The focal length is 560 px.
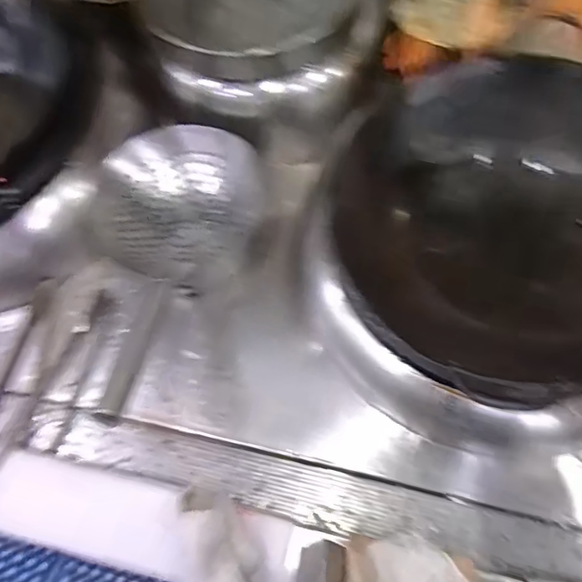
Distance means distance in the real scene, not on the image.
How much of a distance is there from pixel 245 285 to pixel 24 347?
30.5 cm

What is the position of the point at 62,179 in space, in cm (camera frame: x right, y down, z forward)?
(-31.2, -15.2, 82.5)

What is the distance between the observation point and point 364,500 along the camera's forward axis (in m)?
0.675

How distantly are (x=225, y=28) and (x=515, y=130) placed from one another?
1.611ft

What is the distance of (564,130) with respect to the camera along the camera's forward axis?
70.2cm

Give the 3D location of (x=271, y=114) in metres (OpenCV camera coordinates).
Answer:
(-0.025, -0.256, 0.841)

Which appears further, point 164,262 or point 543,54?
point 164,262

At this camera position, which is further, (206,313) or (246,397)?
(206,313)

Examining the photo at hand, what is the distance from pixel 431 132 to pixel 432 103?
0.037 metres

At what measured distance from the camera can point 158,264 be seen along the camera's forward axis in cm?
80.9

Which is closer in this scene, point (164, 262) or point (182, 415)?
point (182, 415)

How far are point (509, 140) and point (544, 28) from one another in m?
0.137

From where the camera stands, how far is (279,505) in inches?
26.81

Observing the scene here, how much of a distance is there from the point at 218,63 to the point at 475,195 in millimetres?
393

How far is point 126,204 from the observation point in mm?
872

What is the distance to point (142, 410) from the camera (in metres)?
0.739

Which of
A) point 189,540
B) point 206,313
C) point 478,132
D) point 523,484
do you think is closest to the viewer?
point 189,540

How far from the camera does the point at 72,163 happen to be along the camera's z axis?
824 millimetres

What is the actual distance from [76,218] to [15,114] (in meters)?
0.224

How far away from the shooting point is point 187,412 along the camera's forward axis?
732 millimetres

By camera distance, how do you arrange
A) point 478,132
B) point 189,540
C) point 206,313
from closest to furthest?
1. point 189,540
2. point 478,132
3. point 206,313

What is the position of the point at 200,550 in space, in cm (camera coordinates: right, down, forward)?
(-9.2, 26.7, 57.4)

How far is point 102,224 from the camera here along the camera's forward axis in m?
0.852
